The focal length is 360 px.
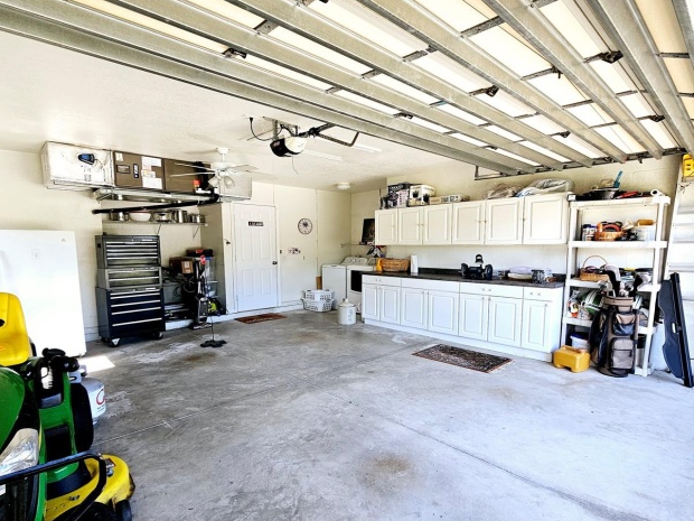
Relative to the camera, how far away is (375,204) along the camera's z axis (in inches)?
316

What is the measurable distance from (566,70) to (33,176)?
20.1 feet

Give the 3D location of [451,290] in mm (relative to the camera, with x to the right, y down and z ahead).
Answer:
(1500, 449, 5252)

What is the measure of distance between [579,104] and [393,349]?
11.2ft

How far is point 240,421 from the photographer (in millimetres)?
2926

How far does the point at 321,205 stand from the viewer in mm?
8188

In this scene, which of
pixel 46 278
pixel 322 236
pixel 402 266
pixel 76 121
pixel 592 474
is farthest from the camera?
pixel 322 236

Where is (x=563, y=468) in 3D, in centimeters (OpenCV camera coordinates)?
(140, 135, 233)

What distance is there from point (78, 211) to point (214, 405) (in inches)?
156

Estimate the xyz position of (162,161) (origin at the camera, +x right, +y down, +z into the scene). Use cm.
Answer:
(-245, -129, 485)

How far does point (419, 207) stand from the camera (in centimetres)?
593

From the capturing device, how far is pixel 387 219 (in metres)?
6.40

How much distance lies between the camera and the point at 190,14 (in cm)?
165

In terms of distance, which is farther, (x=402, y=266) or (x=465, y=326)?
(x=402, y=266)

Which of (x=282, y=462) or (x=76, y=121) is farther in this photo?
(x=76, y=121)

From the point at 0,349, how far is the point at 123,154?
2.72 metres

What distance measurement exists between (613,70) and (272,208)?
6.08 metres

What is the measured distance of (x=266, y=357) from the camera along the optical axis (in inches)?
181

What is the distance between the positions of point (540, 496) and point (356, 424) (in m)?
1.32

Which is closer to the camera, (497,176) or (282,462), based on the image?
(282,462)

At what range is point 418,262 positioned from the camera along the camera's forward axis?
645 centimetres

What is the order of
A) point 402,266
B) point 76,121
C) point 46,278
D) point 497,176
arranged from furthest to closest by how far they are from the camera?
point 402,266, point 497,176, point 46,278, point 76,121

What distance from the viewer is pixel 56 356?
72.5 inches
